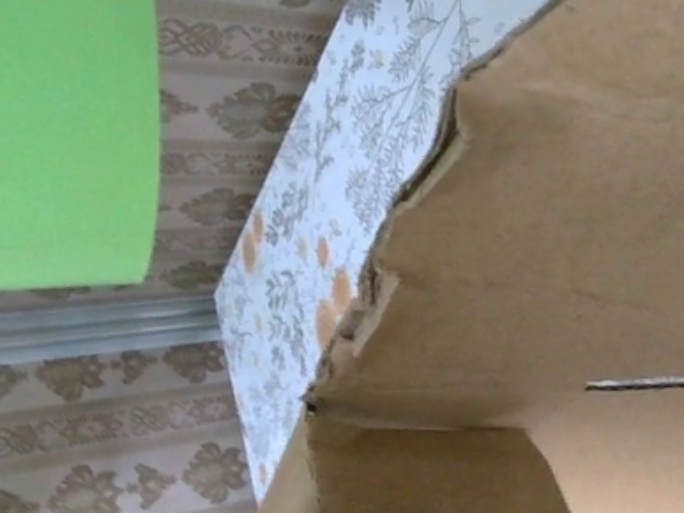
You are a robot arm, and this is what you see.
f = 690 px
Estimate the camera's range to pixel (345, 451).
[1] 9.8 centimetres
[2] 19.0 centimetres
Answer:
[1]
What depth would a depth sensor at the camera report for pixel (617, 319)?
[1] 9.5 centimetres
[2] 20.8 centimetres
[3] 4.3 centimetres
Answer:
[1]
Checking: how far is pixel (555, 418) from my camera right now?
[1] 3.9 centimetres
[2] 6.7 centimetres
[3] 19.7 centimetres
[4] 11.5 centimetres
Answer:
[4]
